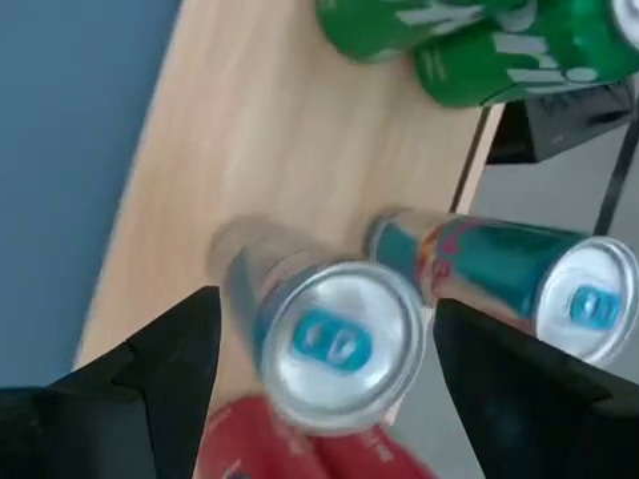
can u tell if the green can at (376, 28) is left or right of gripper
right
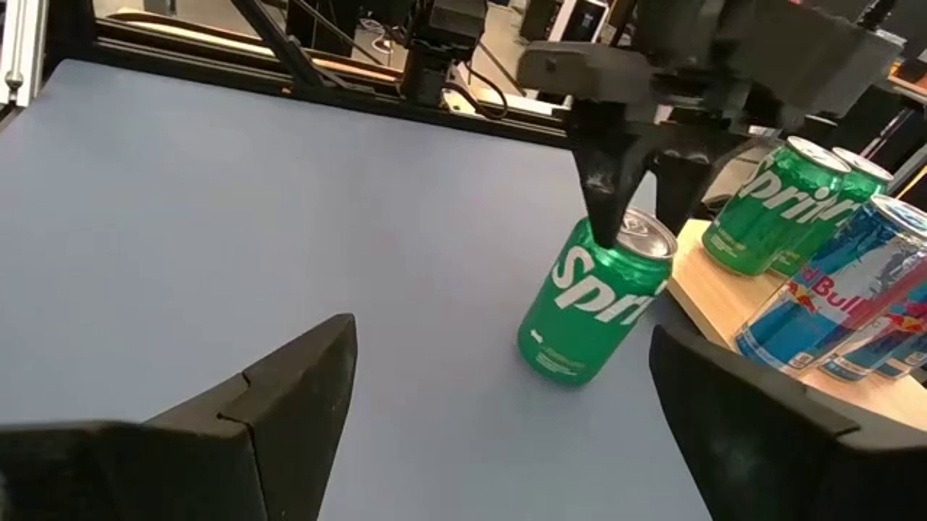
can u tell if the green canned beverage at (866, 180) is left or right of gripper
right
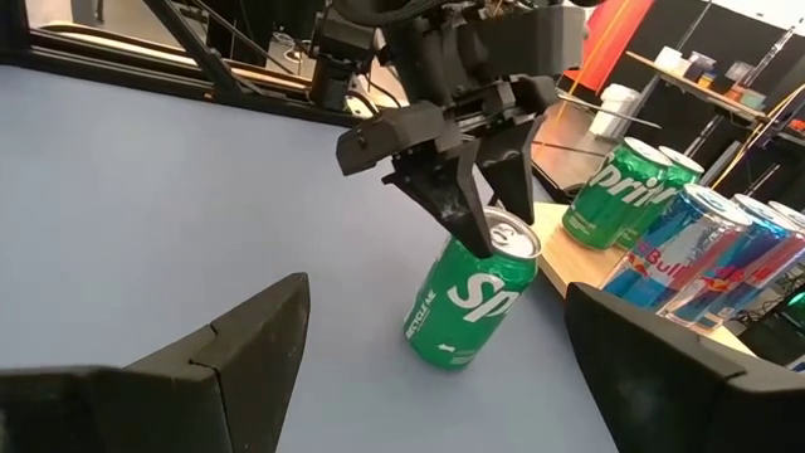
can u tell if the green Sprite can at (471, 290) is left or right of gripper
right
